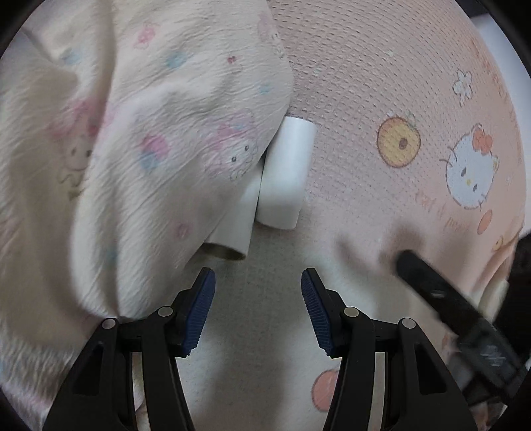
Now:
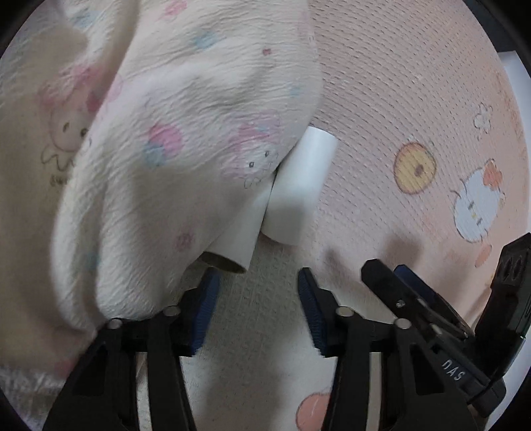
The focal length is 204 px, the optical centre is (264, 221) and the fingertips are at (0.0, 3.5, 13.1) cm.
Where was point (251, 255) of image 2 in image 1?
[248, 242]
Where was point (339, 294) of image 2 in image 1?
[342, 274]
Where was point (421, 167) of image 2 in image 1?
[405, 140]
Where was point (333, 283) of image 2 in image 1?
[334, 263]
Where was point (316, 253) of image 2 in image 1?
[313, 234]
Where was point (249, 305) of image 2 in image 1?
[254, 290]
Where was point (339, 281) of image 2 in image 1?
[340, 260]
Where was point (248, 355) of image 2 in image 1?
[258, 337]
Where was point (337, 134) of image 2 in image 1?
[317, 120]
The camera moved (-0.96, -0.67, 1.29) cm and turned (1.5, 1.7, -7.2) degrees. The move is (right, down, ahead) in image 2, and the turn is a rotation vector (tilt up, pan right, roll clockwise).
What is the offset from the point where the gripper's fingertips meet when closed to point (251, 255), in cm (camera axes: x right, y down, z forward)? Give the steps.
In image 1: (248, 242)
Lens distortion: small
With the camera's turn undone = (248, 242) rotated by (-1.5, -1.7, 7.2) degrees = (239, 245)
Shift in x = 239 - 251 = -12 px
Pixels from centre = 239 - 264 = -25 px
Depth = (focal length * move right - pixels from centre * move ahead) / shift = (204 * (-0.96) - (-25) * 1.29) / (-12) = (-195.84 - (-32.25)) / (-12) = -163.59 / (-12) = 13.6 cm
Right of the camera = (x - centre x) * depth / focal length = (251 - 264) * 13.6 / 204 = -0.9 cm
Down from the camera = (y - centre y) * depth / focal length = (255 - 221) * 13.6 / 204 = 2.3 cm
From the fingertips = (right, down, depth) - fingertips = (-0.9, 2.3, 13.6) - (0.0, 3.5, 13.1) = (-0.9, -1.2, 0.5) cm
Between the fingers? maybe
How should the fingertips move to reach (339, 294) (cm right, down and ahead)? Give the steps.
In image 1: (342, 274)
Lens distortion: too large to triangulate
Depth by eye: about 20.8 cm
Right of the camera: about 8.5 cm
Down from the camera: about 8.2 cm
From the fingertips = (right, down, depth) - fingertips = (8.5, 8.2, 20.8) - (0.0, 3.5, 13.1) = (8.5, 4.7, 7.7) cm
Between the fingers? no
